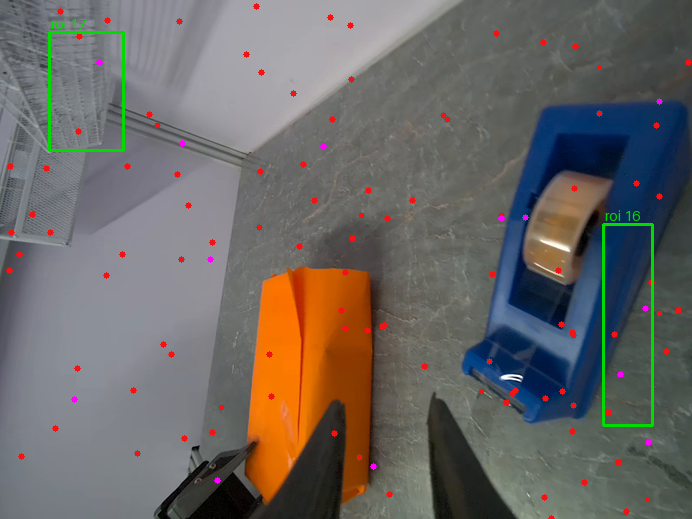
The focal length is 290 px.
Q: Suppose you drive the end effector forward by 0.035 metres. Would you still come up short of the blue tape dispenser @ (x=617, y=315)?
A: Yes.
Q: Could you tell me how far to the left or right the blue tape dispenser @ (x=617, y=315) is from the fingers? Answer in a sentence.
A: The arm's lateral step to align the jaws with the blue tape dispenser @ (x=617, y=315) is 0.117 metres to the right.
